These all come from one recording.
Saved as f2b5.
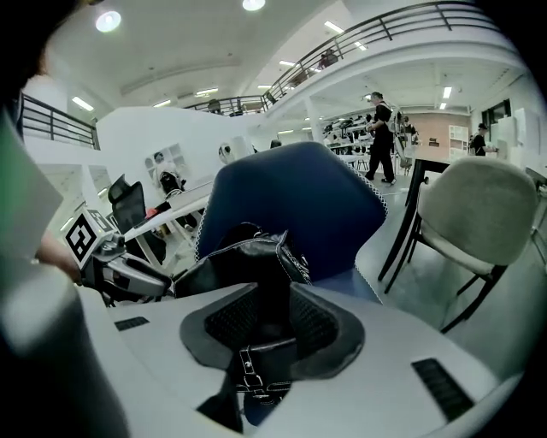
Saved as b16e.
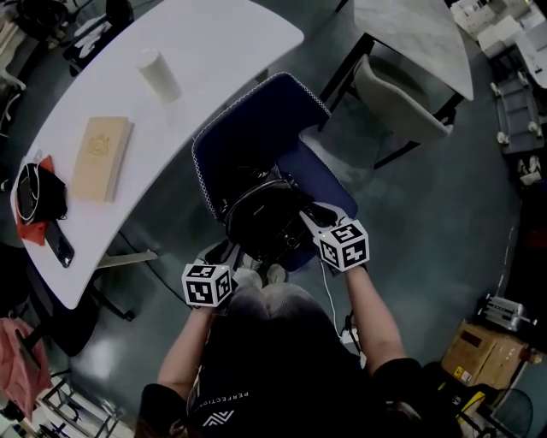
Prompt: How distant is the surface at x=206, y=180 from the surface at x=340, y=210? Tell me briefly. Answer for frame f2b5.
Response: About 3.22 meters.

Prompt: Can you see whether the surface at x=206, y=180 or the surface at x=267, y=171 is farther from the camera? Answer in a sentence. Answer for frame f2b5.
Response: The farther one is the surface at x=206, y=180.

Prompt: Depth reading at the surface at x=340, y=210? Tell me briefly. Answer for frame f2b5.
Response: 0.28 meters or so.

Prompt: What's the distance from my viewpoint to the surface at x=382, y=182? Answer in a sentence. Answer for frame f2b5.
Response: The surface at x=382, y=182 sits about 2.15 meters away.

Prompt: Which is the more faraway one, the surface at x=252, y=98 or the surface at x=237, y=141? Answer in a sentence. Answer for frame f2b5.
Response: The surface at x=252, y=98 is more distant.

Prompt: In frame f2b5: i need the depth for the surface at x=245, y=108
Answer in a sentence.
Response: It's roughly 4.07 meters from the lens.

